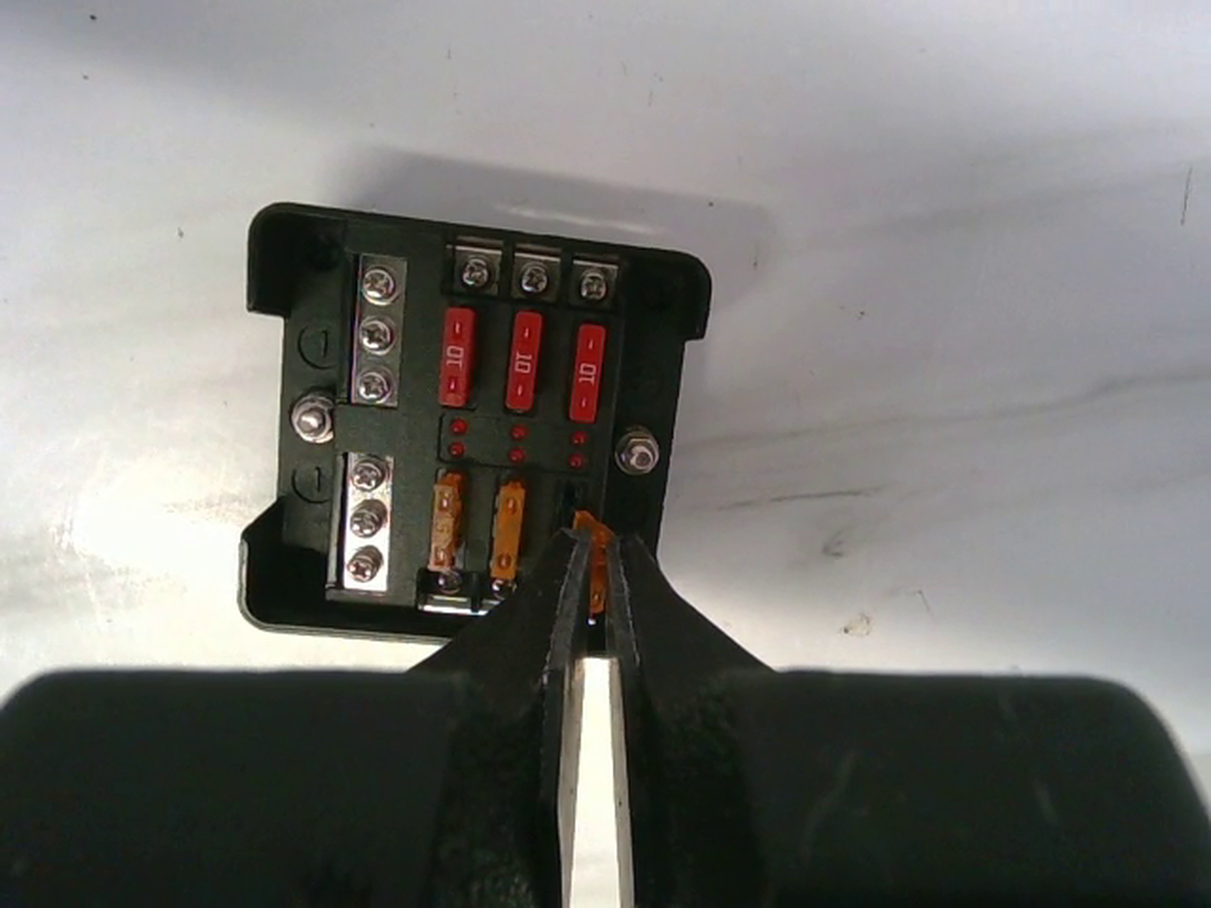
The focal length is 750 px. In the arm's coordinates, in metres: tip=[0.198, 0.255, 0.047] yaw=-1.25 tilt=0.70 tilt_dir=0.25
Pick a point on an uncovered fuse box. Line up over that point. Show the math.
Uncovered fuse box: at (481, 377)
Spot straight below the gripper: (580, 507)
Offset right in the image ≈ -0.020 m
Offset up in the image ≈ 0.034 m
Image right, in the arm's axes = (cos(yaw), sin(yaw)) = (cos(-1.25), sin(-1.25)) = (0.315, -0.949)
Image up, in the arm's axes = (-sin(yaw), cos(yaw)) = (0.949, 0.315)
Move = offset right × image right + offset up × image up = -0.020 × (0.315, -0.949) + 0.034 × (0.949, 0.315) = (0.026, 0.030) m
Target = tip + move = (0.198, 0.255) + (0.026, 0.030) = (0.224, 0.285) m
Length of the move = √(0.026² + 0.030²) = 0.040 m
Lined up already (within 0.02 m)? 0.040 ≥ 0.02, so no
